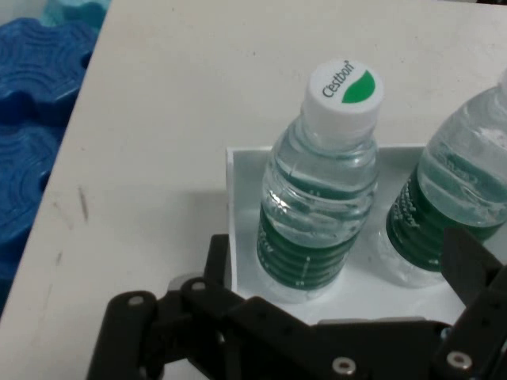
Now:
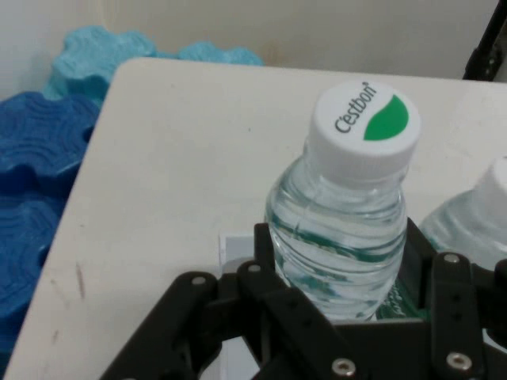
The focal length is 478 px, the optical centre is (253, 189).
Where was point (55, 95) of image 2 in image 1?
[51, 22]
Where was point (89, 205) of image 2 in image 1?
[90, 130]
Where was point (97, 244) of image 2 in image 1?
[99, 168]
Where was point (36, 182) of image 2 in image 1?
[35, 110]
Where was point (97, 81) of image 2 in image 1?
[95, 8]
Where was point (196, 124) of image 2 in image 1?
[200, 49]
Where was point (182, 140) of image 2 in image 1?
[185, 65]
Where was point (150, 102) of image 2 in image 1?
[151, 26]
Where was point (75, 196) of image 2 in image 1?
[75, 121]
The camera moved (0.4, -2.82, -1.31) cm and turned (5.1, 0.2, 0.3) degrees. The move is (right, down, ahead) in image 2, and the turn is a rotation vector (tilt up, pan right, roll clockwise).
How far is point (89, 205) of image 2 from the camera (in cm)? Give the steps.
In image 1: (90, 130)
Lens distortion: small
Without the rotation = (90, 130) rotated by (-5.1, -0.2, -0.3) degrees = (89, 174)
Disparity in y = 174 - 205 = -31 px
Pixels from centre = 174 - 189 = -15 px
Depth = (focal length * move down - pixels from centre * move ahead) / disparity = (478 * (-2.82) - (-15) * (-1.31)) / (-31) = (-1347.96 - 19.65) / (-31) = -1367.61 / (-31) = 44.1 cm
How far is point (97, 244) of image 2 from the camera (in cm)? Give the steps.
In image 1: (99, 168)
Lens distortion: small
Without the rotation = (99, 168) rotated by (-5.1, -0.2, -0.3) degrees = (97, 211)
Disparity in y = 211 - 244 = -33 px
Pixels from centre = 211 - 189 = 22 px
Depth = (focal length * move down - pixels from centre * move ahead) / disparity = (478 * (-2.82) - 22 * (-1.31)) / (-33) = (-1347.96 - (-28.82)) / (-33) = -1319.14 / (-33) = 40.0 cm
